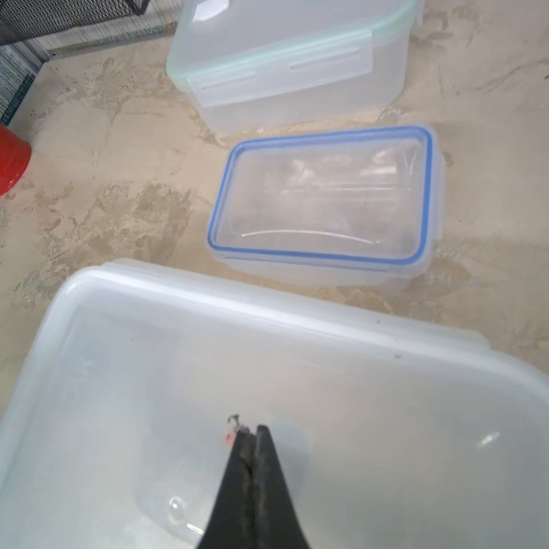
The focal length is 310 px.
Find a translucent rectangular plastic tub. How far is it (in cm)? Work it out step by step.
Position in the image: (277, 62)
Endpoints: (166, 66), (405, 66)
Size in pixels = 405 - 166 = 239 px
Physical size ~ 19.0 cm
Depth = focal length * physical size / size in pixels = 310 * 19.0 / 239 = 24.6 cm
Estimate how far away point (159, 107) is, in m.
0.39
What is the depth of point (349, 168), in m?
0.20
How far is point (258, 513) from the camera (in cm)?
6.5
